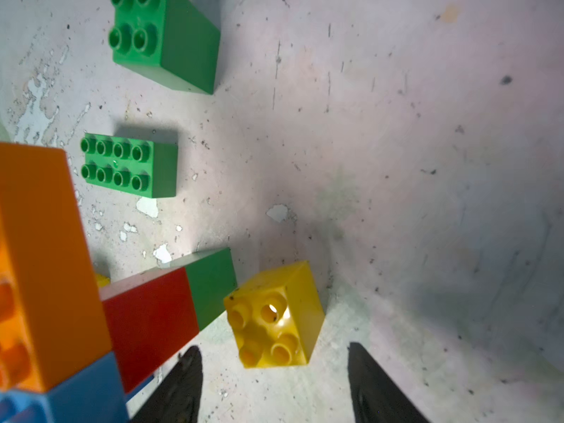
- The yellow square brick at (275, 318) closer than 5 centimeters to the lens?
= No
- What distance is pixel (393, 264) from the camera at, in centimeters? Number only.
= 12
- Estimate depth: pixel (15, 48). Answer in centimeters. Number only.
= 21
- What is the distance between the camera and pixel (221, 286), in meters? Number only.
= 0.13
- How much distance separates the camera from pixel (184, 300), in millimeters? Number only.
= 108
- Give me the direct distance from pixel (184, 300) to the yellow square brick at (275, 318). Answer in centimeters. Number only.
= 4
